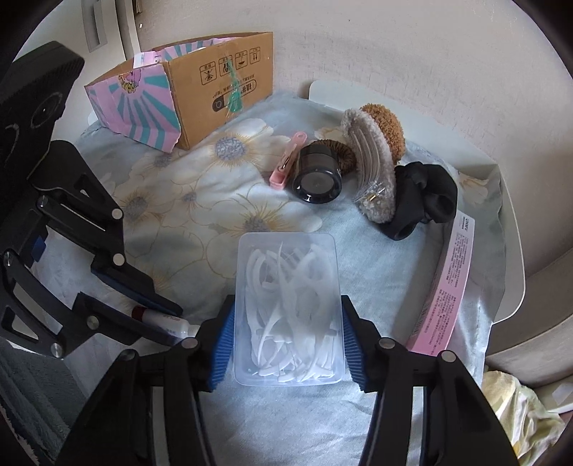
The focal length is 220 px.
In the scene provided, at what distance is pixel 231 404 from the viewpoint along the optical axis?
9.3cm

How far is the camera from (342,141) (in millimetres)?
203

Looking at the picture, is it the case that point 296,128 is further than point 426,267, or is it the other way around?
point 296,128

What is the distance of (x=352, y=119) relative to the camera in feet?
0.566

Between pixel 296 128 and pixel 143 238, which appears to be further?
pixel 296 128

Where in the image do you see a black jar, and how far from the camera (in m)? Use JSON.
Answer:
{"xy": [317, 175], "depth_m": 0.148}

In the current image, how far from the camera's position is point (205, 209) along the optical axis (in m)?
0.158

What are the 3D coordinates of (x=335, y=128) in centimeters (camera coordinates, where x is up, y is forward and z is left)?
(13.1, 22.3, -5.2)

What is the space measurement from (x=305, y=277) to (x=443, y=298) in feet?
0.309

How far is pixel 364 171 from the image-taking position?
16.5 centimetres

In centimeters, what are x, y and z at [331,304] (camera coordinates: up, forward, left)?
(-3.2, 11.0, -2.2)

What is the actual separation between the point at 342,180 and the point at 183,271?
0.469ft

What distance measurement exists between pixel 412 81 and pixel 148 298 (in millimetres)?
320

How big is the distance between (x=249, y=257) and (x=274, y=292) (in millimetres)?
25

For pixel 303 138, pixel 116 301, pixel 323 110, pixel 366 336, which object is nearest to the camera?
pixel 366 336

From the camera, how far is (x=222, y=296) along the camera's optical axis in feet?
0.412

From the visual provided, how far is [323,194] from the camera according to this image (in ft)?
0.520

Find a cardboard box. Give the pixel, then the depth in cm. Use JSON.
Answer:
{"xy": [200, 96], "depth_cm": 16.3}

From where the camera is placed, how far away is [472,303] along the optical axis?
0.121 meters

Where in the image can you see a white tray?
(512, 257)
